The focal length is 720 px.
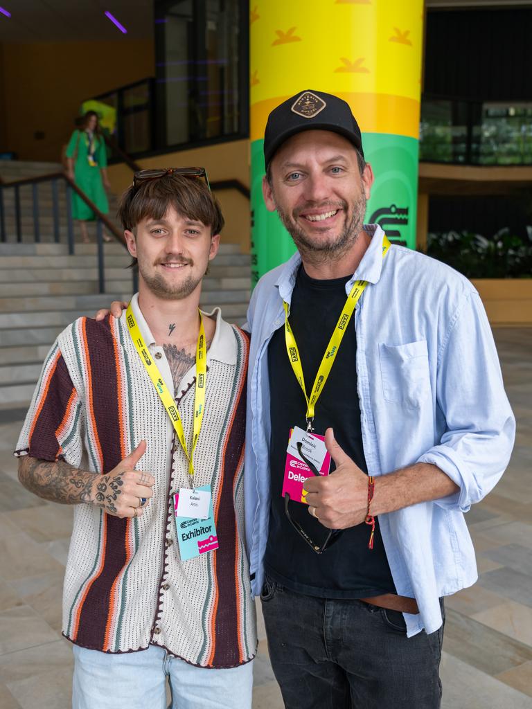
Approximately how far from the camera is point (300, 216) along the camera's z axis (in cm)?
172

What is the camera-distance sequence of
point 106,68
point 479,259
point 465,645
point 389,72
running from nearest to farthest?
point 465,645 → point 389,72 → point 479,259 → point 106,68

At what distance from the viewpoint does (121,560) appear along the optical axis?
1713 millimetres

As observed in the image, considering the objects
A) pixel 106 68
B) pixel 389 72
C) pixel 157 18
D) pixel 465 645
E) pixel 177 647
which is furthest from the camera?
pixel 106 68

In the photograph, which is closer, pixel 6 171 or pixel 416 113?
pixel 416 113

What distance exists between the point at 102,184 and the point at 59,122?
10597 millimetres

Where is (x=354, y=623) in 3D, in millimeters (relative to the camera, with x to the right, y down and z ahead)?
(200, 608, 1622)

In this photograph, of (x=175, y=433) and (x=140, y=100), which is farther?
(x=140, y=100)

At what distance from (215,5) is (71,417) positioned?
1187 centimetres

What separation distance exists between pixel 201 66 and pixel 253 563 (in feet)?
39.2

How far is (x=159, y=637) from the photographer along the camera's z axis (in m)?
1.70

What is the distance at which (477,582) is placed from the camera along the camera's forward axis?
11.7ft

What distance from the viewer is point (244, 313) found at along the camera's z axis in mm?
9914

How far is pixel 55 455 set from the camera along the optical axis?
5.64 ft

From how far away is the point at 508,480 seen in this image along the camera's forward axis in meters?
5.31

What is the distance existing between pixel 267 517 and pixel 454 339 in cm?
66

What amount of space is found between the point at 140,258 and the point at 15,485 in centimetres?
362

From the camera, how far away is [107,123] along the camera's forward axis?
14.1 meters

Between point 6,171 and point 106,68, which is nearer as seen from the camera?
point 6,171

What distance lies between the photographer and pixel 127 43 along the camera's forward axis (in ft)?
65.6

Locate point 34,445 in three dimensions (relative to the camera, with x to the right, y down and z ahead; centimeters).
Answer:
(-55, 22, 171)

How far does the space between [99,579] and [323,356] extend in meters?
0.76

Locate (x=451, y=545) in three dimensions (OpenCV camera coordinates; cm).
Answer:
(41, 43, 160)
